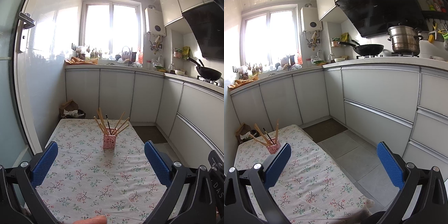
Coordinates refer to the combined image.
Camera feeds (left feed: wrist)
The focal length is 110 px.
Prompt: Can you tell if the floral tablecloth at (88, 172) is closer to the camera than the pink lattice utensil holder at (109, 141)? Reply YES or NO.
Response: YES

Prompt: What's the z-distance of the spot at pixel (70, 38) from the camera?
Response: 105.6 cm

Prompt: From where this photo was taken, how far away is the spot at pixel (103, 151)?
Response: 56.6 cm

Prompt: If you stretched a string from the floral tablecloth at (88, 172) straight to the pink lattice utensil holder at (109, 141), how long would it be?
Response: 20.8 cm

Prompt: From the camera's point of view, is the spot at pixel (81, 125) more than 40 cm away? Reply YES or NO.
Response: YES

